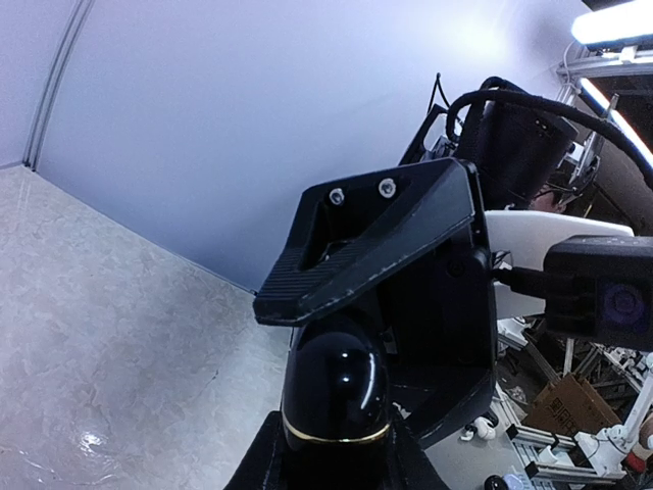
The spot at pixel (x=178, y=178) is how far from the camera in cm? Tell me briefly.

About 68.6 cm.

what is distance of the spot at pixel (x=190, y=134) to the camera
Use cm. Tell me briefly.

Estimated at 65.8 cm.

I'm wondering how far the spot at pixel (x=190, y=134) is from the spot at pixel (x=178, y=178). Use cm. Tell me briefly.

Straight line: 9.4 cm.

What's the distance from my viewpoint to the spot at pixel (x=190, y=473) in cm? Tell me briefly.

Depth: 29.7 cm.

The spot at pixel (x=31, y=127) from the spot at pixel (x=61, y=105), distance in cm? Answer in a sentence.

It comes to 9.5 cm.

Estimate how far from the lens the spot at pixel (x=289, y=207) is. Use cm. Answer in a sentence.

It's roughly 71.0 cm from the lens.

